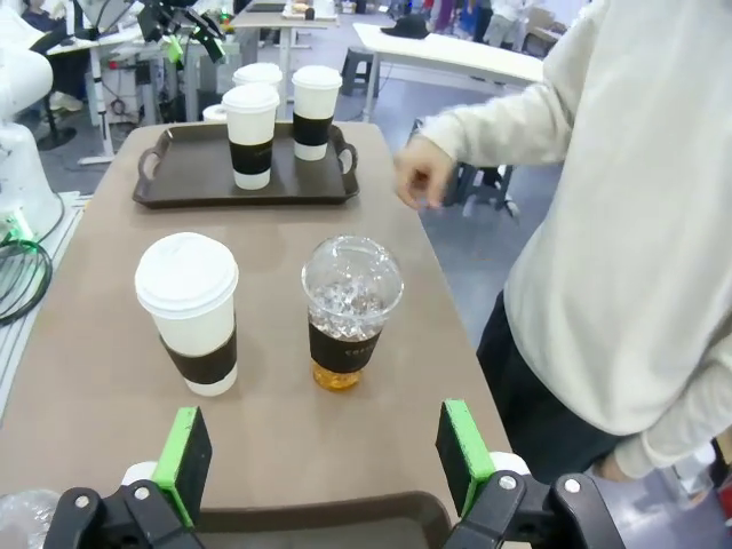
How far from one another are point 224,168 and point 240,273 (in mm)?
282

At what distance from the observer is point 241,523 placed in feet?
1.041

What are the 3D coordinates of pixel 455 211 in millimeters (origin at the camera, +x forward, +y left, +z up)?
(2332, -515, 422)

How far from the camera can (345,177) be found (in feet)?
2.417

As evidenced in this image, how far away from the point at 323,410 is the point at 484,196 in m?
2.282

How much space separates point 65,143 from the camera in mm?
2408

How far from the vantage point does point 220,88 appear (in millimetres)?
2506

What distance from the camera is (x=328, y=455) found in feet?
1.290

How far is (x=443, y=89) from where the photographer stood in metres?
3.982

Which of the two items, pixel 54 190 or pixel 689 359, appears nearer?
pixel 689 359

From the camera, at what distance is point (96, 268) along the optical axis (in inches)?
20.49

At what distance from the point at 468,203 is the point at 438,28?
3.967 meters

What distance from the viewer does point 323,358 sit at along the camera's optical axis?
0.399 metres

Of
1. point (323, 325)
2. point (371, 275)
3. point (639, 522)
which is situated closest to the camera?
point (371, 275)

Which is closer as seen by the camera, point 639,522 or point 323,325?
point 323,325

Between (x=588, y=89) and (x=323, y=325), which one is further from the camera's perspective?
(x=588, y=89)

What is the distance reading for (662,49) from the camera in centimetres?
29.3

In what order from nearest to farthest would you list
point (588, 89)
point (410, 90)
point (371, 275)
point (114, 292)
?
point (371, 275), point (588, 89), point (114, 292), point (410, 90)

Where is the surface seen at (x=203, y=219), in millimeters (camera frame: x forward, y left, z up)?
(627, 263, 105)

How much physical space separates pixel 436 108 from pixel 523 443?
3.477 meters

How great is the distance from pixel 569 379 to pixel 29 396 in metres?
0.679

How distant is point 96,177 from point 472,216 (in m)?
2.307

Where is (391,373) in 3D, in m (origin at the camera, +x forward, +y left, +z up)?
(0.475, -0.029, -0.104)
